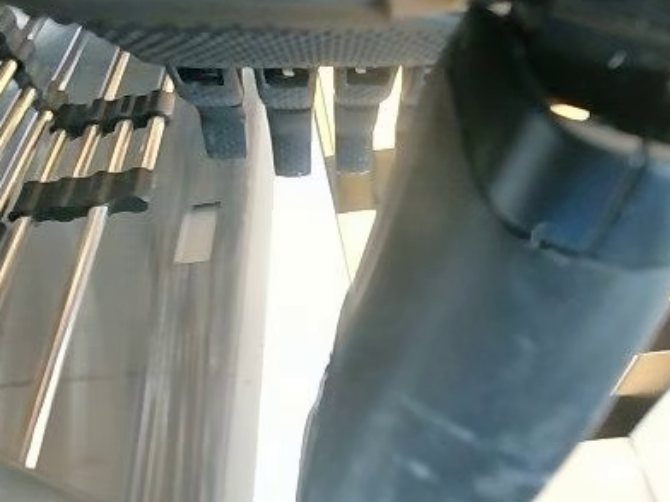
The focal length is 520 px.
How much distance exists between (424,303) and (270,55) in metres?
0.05

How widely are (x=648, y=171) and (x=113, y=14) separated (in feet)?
0.20

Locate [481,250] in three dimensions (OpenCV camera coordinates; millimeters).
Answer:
(16, 0, 56)

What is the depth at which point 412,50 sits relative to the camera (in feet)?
0.27

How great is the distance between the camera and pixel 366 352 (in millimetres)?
74

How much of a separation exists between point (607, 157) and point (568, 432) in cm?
4.4

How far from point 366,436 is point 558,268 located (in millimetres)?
40

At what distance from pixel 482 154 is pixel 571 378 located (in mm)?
32

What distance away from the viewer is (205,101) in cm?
13.6

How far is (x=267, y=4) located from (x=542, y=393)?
0.06 meters

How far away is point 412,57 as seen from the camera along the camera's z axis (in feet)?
0.27

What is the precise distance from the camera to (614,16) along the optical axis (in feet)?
0.17

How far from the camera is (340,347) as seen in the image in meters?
0.08

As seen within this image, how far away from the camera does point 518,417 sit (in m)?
0.07

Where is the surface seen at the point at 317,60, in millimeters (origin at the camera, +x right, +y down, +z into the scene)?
(-3, -33, 88)

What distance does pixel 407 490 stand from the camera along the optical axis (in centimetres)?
8.0

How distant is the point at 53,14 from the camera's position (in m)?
0.06

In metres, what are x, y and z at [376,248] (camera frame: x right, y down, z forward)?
(0.006, 0.000, 0.070)
